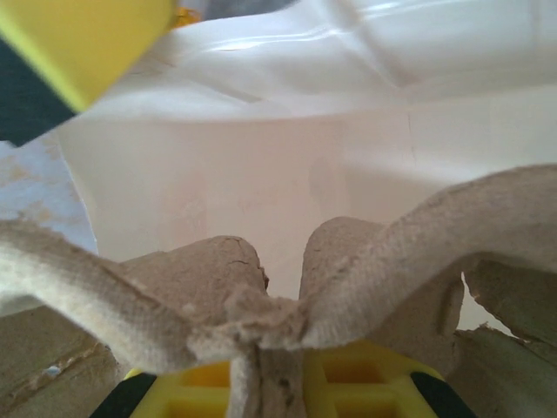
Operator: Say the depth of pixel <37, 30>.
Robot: around 74 mm
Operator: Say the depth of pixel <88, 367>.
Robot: around 95 mm
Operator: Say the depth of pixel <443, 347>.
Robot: around 89 mm
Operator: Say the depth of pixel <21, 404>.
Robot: around 84 mm
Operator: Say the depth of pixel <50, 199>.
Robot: around 662 mm
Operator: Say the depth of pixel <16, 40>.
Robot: around 73 mm
